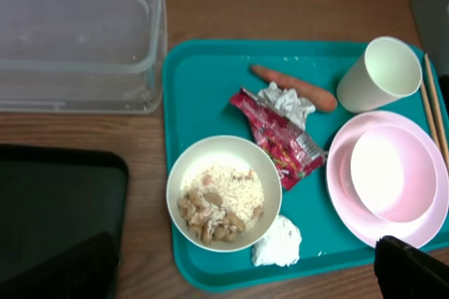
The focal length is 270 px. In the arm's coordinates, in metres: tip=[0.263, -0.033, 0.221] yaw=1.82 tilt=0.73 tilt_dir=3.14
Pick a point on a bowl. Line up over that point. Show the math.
Bowl: pixel (231, 149)
Spot straight below the gripper: (206, 227)
Offset right in the image ≈ 0.025 m
Offset up in the image ≈ 0.086 m
Image right, in the arm's axes = (cos(yaw), sin(yaw)) = (cos(1.82), sin(1.82)) = (-0.247, 0.969)
Image up, in the arm's axes = (-sin(yaw), cos(yaw)) = (-0.969, -0.247)
Move = offset right · image right + offset up · image up = 0.025 · (-0.247, 0.969) + 0.086 · (-0.969, -0.247) = (-0.090, 0.003) m
New position = tip + move = (0.263, -0.033) + (-0.090, 0.003) = (0.173, -0.030) m
Distance to move = √((-0.090)² + 0.003²) = 0.090 m
Lined up before the move (within 0.02 m)? 0.090 ≥ 0.02, so no
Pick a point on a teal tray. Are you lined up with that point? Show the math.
Teal tray: pixel (205, 71)
Spot straight below the gripper: (206, 227)
Offset right in the image ≈ -0.007 m
Offset up in the image ≈ 0.196 m
Image right, in the arm's axes = (cos(yaw), sin(yaw)) = (cos(1.82), sin(1.82)) = (-0.247, 0.969)
Image up, in the arm's axes = (-sin(yaw), cos(yaw)) = (-0.969, -0.247)
Move = offset right · image right + offset up · image up = -0.007 · (-0.247, 0.969) + 0.196 · (-0.969, -0.247) = (-0.188, -0.055) m
New position = tip + move = (0.263, -0.033) + (-0.188, -0.055) = (0.075, -0.088) m
Distance to move = √((-0.188)² + (-0.055)²) = 0.196 m
Lined up (within 0.02 m)? 0.196 ≥ 0.02, so no
